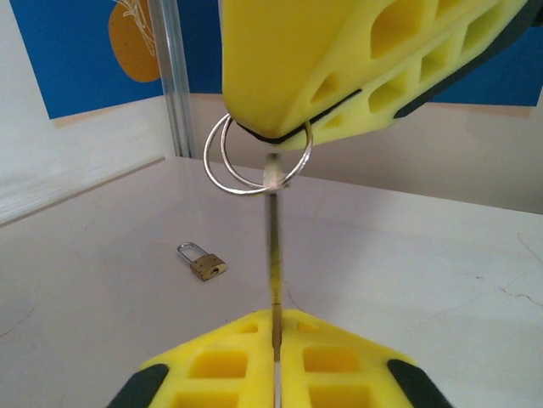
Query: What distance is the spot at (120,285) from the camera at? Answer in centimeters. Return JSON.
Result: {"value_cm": 34.8}
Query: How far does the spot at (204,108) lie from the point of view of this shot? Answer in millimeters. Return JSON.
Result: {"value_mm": 727}
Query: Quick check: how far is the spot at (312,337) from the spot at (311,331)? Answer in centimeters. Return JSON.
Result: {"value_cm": 0.4}
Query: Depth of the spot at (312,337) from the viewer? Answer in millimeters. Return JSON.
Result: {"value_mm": 74}
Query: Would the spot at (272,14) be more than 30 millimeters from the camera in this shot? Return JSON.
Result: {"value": true}
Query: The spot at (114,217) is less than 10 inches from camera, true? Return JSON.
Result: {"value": false}
